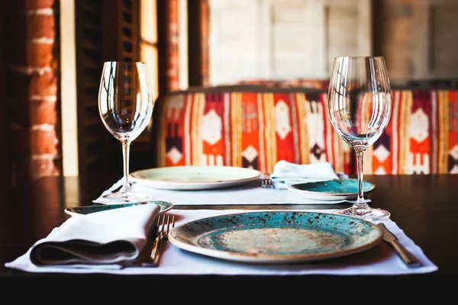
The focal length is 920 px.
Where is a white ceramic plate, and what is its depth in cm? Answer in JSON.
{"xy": [195, 176], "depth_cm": 184.4}
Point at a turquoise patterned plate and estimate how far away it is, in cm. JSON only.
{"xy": [275, 235], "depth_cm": 116.1}
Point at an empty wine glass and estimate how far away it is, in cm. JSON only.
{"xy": [359, 114], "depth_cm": 131.4}
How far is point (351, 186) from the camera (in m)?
1.608
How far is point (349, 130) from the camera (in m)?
1.319
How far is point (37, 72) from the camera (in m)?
2.528
